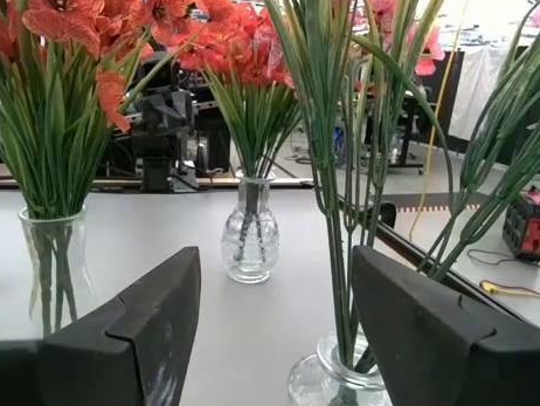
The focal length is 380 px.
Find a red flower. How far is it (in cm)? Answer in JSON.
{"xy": [110, 81], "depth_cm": 21.7}
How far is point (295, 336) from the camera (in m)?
0.37
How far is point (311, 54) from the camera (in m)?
0.18
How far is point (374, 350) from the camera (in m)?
0.09
